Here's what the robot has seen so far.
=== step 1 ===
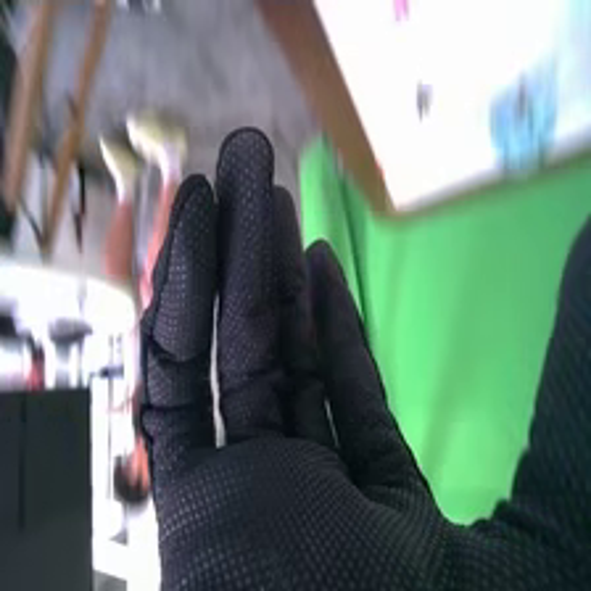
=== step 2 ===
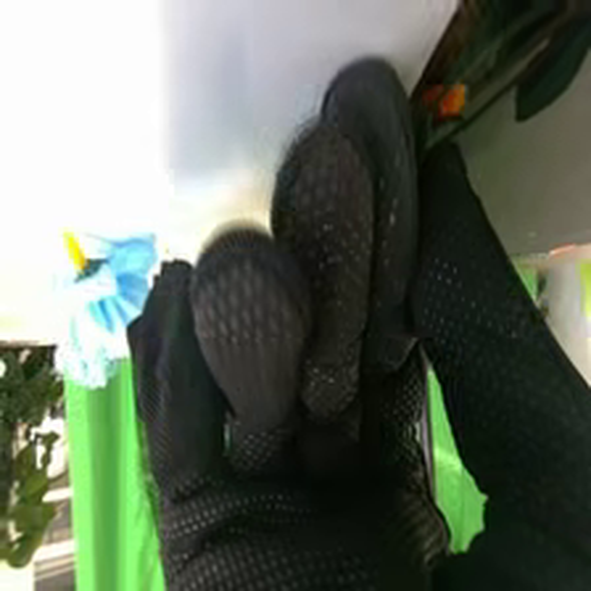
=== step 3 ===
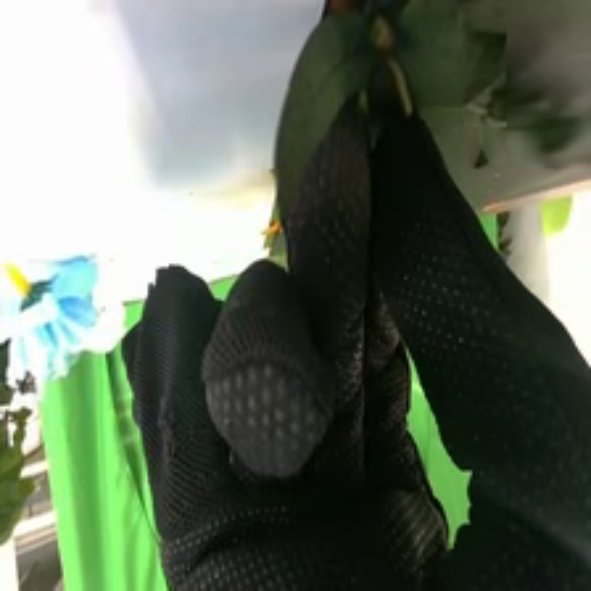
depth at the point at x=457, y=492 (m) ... 1.24
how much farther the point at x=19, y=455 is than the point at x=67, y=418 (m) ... 1.26
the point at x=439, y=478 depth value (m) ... 1.25
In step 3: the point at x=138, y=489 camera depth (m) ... 1.15
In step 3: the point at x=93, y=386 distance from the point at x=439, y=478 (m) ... 1.42
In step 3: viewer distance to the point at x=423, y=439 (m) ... 1.25
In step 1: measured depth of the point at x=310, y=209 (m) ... 1.43
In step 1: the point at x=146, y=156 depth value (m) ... 1.70
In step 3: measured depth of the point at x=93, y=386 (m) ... 1.16
